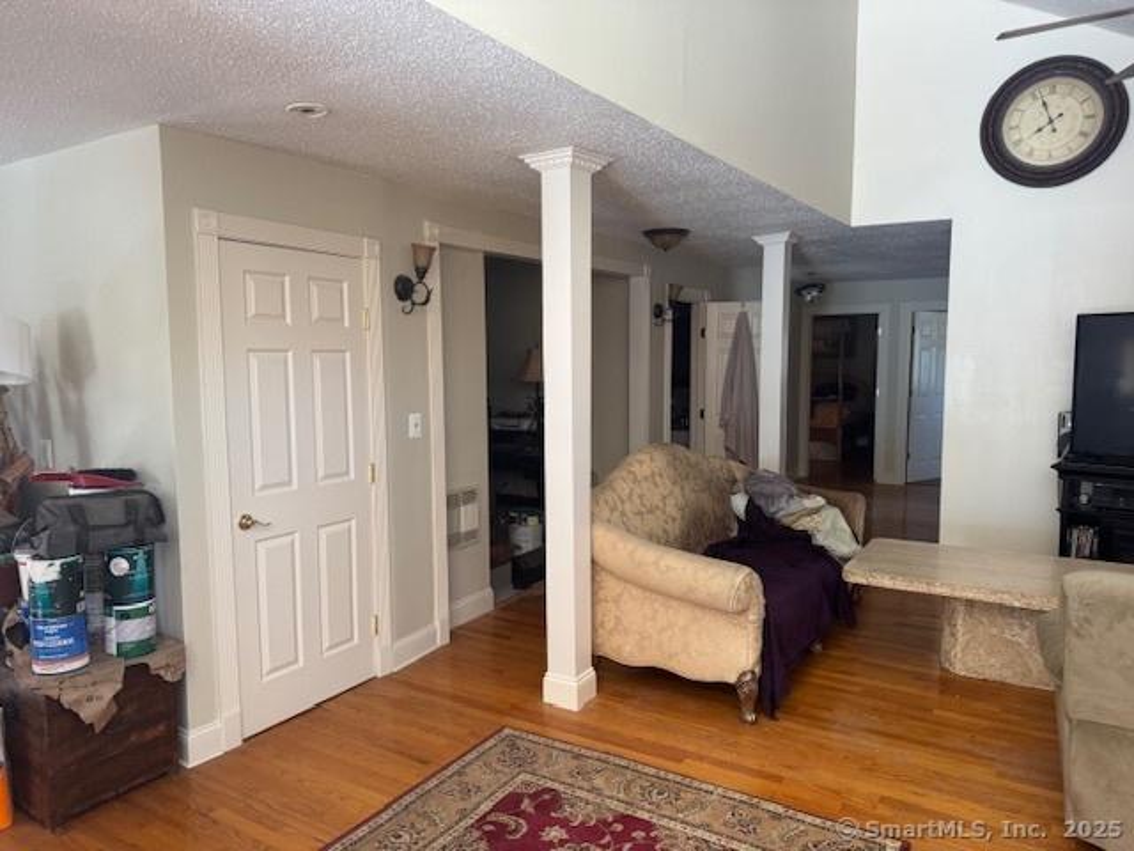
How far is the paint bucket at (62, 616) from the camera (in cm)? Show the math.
Endpoints: (52, 558), (61, 674)
True size ≈ 37.4 cm
Size in the image = √((61 − 52)² + (674 − 558)²) = 116 px
Focal length ≈ 750 px
Depth = focal length × true size ÷ size in the image = 750 × 37.4 ÷ 116 = 241.8 cm
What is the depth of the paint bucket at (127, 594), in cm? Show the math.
Endpoints: (130, 546), (132, 659)
True size ≈ 38.5 cm
Size in the image = √((132 − 130)² + (659 − 546)²) = 113 px
Depth = focal length × true size ÷ size in the image = 750 × 38.5 ÷ 113 = 255.5 cm
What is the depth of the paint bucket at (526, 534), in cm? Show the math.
Endpoints: (525, 513), (525, 553)
True size ≈ 27.3 cm
Size in the image = 553 − 513 = 40 px
Depth = focal length × true size ÷ size in the image = 750 × 27.3 ÷ 40 = 511.9 cm
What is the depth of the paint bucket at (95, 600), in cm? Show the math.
Endpoints: (94, 554), (94, 645)
True size ≈ 32.6 cm
Size in the image = 645 − 554 = 91 px
Depth = focal length × true size ÷ size in the image = 750 × 32.6 ÷ 91 = 268.7 cm
